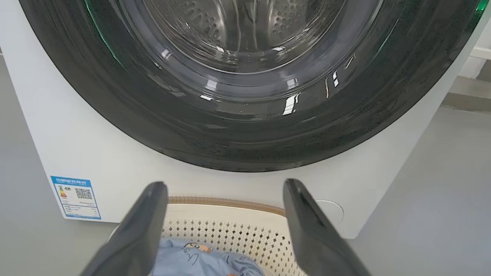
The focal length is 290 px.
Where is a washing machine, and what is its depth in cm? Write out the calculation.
Position in the image: (235, 59)
Edges: (13, 84), (450, 84)
Size in pixels = 450 - 13 = 437 px
Real size ≈ 57.5 cm
Depth = focal length · real size / size in pixels = 290 · 57.5 / 437 = 38.2 cm
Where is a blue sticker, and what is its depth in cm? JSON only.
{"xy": [74, 190], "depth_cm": 50.3}
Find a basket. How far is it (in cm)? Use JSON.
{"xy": [240, 227], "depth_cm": 51.2}
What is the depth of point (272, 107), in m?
0.38
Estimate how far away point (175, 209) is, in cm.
48.7
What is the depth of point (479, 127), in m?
1.11
